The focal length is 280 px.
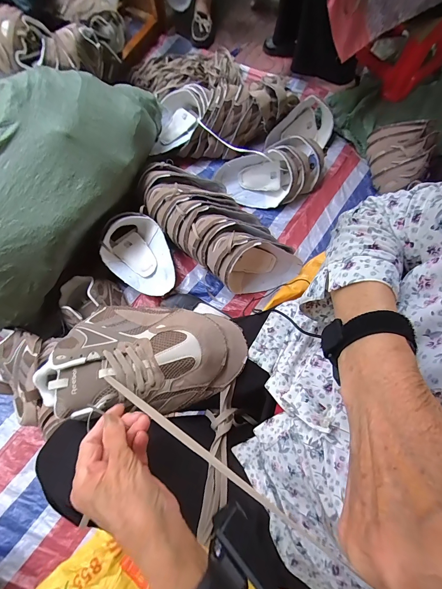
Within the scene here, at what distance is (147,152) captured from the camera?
80.3cm

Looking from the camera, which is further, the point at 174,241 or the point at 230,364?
the point at 174,241

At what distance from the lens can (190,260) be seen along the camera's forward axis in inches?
35.44

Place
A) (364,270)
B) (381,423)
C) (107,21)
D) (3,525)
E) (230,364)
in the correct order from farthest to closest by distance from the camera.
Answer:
(107,21) → (3,525) → (230,364) → (364,270) → (381,423)

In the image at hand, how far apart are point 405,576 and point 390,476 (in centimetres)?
3.7

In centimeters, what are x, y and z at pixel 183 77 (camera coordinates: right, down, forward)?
(-12.7, -74.0, 96.4)

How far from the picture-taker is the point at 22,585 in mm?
653

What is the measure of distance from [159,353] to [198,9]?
1.346 meters

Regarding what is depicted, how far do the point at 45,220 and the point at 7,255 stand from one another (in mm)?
110

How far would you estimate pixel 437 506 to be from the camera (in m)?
0.120

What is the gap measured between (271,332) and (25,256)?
0.575m

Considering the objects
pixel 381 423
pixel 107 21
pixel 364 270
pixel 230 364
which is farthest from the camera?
pixel 107 21

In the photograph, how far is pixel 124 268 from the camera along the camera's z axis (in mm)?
818

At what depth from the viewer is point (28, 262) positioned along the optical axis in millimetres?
639

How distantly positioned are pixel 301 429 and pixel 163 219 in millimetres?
690

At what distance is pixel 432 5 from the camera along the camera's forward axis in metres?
0.714

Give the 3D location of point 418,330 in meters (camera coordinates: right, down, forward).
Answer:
(0.161, 0.029, 0.231)

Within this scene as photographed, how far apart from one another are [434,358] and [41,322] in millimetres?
847

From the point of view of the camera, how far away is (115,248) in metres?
0.850

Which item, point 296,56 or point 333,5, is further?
point 296,56

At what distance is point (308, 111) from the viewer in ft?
3.083

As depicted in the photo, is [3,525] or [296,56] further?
[296,56]

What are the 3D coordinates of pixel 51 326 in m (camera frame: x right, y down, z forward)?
(-0.465, 0.089, 0.775)
